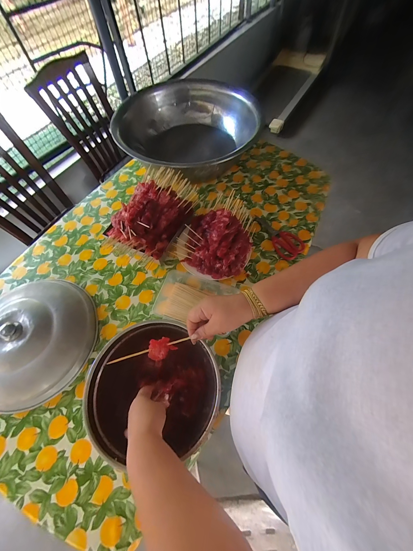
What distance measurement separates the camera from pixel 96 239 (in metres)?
0.796

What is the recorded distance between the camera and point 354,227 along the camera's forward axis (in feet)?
6.239

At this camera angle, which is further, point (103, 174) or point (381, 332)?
point (103, 174)

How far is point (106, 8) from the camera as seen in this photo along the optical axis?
109.2cm

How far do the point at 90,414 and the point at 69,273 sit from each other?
1.571ft

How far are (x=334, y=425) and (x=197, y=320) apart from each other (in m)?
0.264

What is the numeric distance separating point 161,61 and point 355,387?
7.859 feet

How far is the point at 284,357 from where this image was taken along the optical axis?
231 millimetres

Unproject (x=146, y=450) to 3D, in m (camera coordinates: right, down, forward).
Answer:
(-0.090, 0.260, 0.320)

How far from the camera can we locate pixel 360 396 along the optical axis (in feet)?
0.513

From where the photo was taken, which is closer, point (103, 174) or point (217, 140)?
point (217, 140)

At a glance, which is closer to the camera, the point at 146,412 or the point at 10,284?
the point at 146,412

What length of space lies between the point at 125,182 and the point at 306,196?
2.522ft

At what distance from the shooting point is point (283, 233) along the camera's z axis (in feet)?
2.573

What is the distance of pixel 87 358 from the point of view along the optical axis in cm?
60.9

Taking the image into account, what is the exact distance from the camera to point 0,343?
54.7cm

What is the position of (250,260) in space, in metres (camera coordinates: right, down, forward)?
(0.152, -0.053, 0.746)

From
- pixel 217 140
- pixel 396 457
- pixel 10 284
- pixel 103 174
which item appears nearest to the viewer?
pixel 396 457

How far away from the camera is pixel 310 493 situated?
14.2 cm

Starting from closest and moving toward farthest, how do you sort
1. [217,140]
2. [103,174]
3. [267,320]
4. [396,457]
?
[396,457] < [267,320] < [217,140] < [103,174]

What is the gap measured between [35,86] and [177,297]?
122.1 centimetres

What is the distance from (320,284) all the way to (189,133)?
1137 millimetres

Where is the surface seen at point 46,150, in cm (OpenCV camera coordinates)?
(-95.4, -74.6, 127.8)
